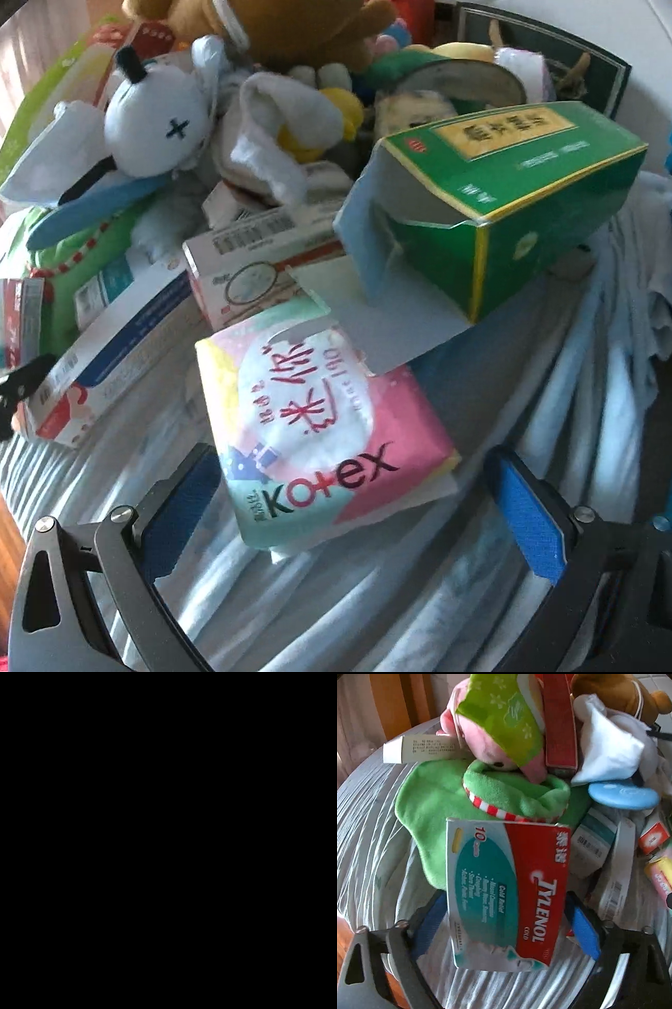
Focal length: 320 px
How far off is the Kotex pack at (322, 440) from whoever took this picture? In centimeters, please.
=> ~8.7 cm.
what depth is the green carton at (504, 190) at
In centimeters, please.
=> ~7.9 cm.
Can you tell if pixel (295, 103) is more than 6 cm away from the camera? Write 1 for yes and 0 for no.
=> 1
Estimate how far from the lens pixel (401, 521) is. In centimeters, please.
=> ~9.7 cm.
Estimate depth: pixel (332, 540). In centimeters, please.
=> ~9.8 cm.
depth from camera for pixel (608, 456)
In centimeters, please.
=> ~8.6 cm.
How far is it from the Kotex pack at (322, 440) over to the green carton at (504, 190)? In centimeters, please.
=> ~9.1 cm.
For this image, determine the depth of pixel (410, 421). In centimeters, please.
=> ~8.7 cm.
